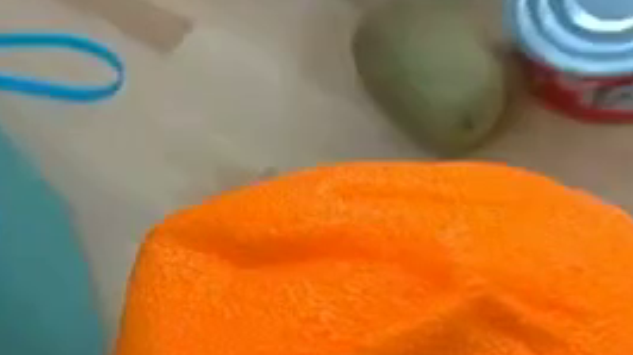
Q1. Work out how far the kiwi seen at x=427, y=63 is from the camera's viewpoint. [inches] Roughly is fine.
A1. Roughly 11 inches from the viewpoint.

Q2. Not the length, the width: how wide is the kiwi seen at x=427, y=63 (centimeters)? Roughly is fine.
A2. Somewhere near 4 centimeters.

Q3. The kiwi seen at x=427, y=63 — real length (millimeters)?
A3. That's around 66 millimeters.

